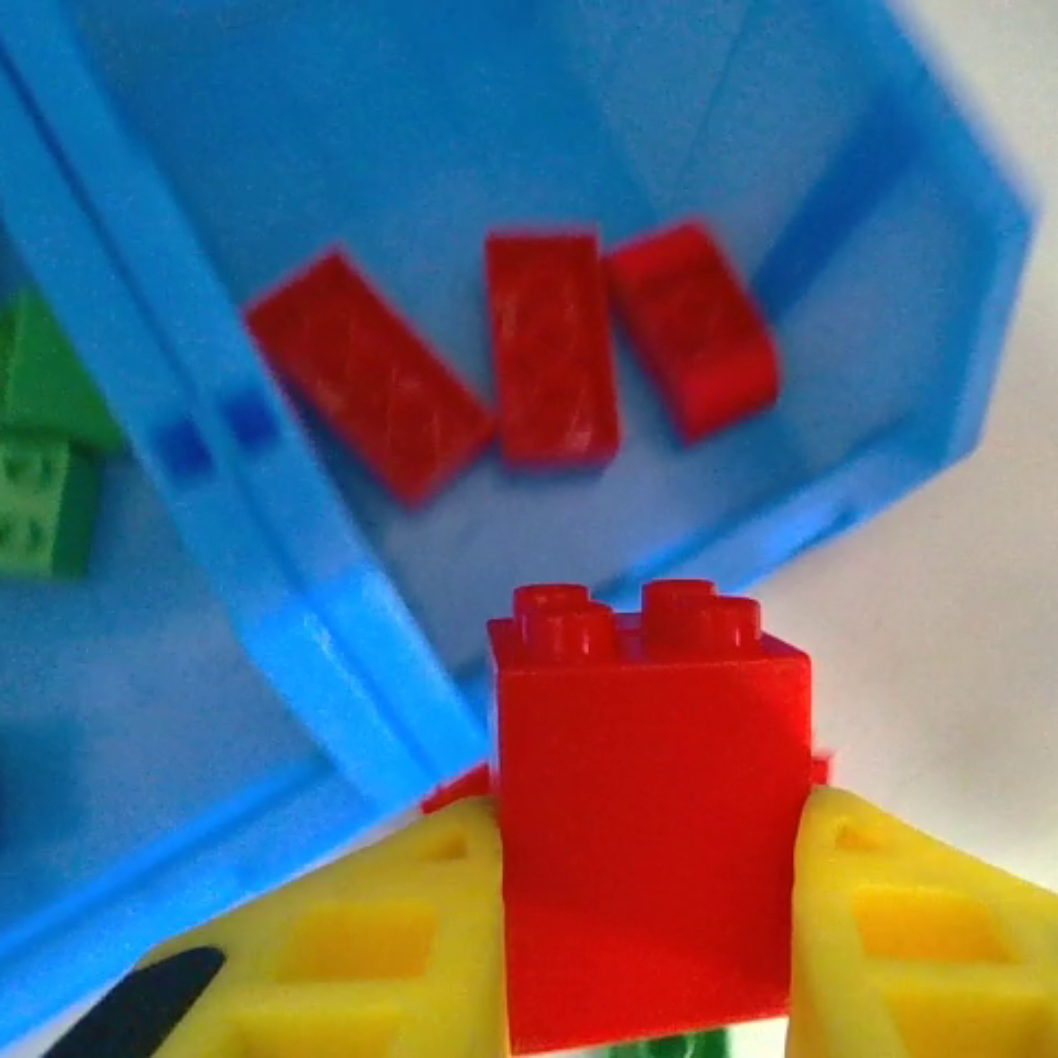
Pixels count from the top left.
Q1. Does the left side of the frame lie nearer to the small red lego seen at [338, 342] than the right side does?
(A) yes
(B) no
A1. A

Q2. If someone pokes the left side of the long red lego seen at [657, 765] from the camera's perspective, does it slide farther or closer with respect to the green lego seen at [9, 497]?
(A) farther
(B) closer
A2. A

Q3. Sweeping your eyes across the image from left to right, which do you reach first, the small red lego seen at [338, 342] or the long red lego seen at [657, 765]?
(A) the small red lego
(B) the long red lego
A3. A

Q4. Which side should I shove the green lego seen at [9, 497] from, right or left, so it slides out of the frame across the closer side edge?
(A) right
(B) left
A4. A

